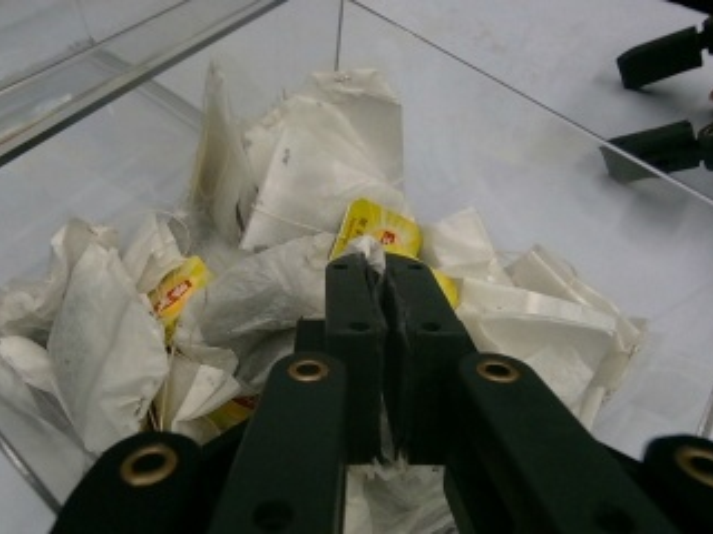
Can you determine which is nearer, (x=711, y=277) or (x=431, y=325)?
(x=431, y=325)

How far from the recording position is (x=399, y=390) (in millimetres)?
81

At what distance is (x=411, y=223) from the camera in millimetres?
169

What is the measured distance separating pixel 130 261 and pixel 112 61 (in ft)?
0.614

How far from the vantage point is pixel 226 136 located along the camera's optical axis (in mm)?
141

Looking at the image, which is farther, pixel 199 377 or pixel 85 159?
pixel 85 159

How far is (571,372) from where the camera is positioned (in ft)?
0.422

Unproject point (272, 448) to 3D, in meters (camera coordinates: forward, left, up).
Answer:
(0.055, 0.010, -0.021)

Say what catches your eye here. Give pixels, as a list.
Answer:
- yellow tag [377,232]
- box [542,143]

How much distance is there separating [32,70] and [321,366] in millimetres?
292

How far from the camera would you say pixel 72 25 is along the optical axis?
0.925 feet

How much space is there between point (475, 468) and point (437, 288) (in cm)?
3.4

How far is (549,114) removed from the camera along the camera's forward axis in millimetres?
296

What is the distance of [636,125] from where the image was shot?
29.8cm

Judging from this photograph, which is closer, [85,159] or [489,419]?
[489,419]

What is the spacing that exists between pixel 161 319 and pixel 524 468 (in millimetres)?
117

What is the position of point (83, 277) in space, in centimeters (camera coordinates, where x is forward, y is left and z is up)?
(13.7, 8.0, -0.3)

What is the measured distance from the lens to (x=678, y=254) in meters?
0.243
